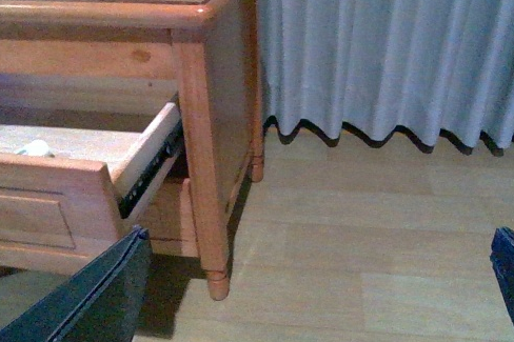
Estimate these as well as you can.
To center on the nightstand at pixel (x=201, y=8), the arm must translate left.
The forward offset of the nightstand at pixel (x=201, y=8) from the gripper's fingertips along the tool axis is 14.6 in.
